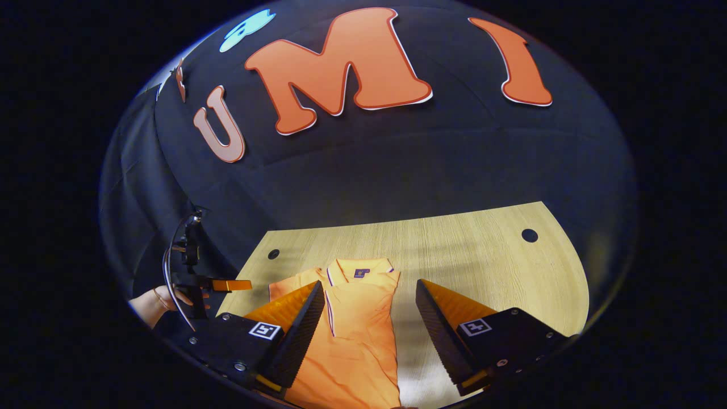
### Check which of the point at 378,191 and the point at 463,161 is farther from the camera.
The point at 378,191

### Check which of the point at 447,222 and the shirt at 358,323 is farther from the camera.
The point at 447,222

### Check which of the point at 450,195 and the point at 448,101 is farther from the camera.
The point at 450,195

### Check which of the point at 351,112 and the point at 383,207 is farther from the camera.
The point at 383,207

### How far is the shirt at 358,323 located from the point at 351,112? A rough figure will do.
50 cm

